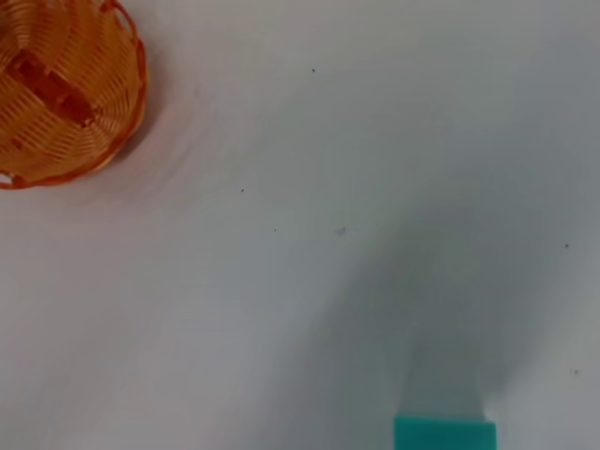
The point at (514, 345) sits 27.5 cm from the camera.
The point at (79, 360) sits 30.2 cm from the camera.
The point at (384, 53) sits 29.7 cm from the camera.
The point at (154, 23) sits 31.3 cm from the camera.
